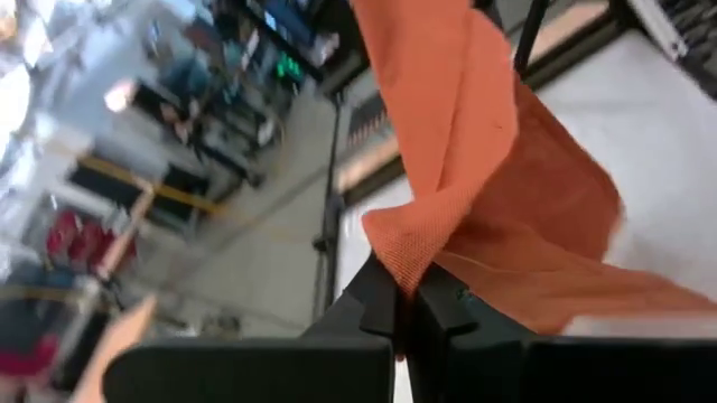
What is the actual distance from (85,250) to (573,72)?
14.673 feet

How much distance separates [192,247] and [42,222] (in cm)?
148.6

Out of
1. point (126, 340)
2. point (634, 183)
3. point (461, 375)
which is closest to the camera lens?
point (461, 375)

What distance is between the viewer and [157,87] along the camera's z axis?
157.87 inches

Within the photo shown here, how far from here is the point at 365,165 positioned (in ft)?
3.505

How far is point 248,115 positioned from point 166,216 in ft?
5.238

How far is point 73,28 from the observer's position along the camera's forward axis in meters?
3.617

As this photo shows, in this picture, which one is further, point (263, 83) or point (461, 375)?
point (263, 83)

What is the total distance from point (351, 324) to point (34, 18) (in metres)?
4.980

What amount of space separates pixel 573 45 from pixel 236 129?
4.240 meters

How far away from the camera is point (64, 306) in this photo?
317.1cm

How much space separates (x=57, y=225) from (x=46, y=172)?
547mm

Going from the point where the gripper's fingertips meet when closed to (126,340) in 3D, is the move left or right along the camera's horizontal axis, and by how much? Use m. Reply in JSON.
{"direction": "left", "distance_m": 1.282}

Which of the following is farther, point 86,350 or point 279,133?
point 279,133

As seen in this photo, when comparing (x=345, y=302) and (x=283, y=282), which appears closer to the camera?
(x=345, y=302)

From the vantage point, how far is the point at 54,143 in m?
3.675

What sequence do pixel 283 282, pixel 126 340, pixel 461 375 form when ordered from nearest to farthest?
1. pixel 461 375
2. pixel 126 340
3. pixel 283 282

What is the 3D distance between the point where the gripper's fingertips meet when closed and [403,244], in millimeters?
19

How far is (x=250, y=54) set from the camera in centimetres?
435.1

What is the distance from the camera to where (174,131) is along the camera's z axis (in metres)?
4.106

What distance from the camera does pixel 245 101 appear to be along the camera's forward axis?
4.404 meters

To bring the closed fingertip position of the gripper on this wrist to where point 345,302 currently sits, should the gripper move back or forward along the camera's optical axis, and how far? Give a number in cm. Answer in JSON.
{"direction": "back", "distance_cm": 4.0}

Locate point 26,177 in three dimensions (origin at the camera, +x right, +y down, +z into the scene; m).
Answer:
(-3.352, -0.277, 3.589)

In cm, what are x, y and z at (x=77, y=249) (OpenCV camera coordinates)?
(-288.8, 44.8, 365.3)

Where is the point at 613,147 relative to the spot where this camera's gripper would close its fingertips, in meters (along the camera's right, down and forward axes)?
(0.365, -0.105, 0.426)

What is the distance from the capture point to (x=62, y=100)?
366.5 centimetres

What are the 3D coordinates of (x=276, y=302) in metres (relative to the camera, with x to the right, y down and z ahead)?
(-0.636, 0.729, 2.701)
